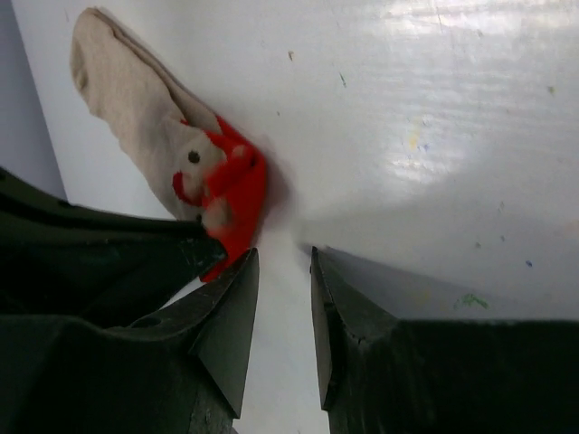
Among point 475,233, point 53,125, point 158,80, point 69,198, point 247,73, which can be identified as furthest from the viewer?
point 69,198

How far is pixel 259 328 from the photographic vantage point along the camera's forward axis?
0.208 m

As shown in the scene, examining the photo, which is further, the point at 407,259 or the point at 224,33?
the point at 224,33

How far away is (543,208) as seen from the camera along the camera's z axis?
0.085m

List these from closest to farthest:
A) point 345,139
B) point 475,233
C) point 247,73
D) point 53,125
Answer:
point 475,233 < point 345,139 < point 247,73 < point 53,125

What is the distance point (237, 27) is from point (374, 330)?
5.19 inches

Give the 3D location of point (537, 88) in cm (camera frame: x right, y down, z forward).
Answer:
(5.4, -2.8, 7.9)

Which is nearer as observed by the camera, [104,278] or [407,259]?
[407,259]

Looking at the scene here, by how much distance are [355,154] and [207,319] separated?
73 mm

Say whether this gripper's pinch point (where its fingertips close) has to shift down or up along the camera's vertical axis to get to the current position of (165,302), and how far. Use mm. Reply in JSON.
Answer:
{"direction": "down", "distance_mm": 26}

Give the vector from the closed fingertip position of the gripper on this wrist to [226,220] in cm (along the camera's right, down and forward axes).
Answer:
(-2.5, -1.6, 0.5)

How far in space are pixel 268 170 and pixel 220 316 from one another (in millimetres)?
88

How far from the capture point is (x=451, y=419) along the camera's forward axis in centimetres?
2.9

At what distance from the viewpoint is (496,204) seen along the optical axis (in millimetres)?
92

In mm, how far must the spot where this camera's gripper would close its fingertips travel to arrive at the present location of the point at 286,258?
18

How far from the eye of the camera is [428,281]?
11.4 centimetres

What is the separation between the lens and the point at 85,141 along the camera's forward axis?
14.61 inches

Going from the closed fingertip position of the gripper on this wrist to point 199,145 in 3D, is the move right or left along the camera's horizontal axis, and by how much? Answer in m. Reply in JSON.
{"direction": "left", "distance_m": 0.041}

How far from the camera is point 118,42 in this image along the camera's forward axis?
213mm

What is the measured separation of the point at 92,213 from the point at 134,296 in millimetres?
47

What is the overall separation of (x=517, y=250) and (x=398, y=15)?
2.78 inches

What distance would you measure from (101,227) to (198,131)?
0.219 ft

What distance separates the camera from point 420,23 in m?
0.093

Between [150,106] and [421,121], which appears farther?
[150,106]

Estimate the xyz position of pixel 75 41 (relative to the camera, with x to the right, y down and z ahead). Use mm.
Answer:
(-155, -122, 245)

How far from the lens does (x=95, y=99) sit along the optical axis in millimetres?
250

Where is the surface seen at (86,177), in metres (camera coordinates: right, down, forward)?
(-0.248, -0.045, 0.416)
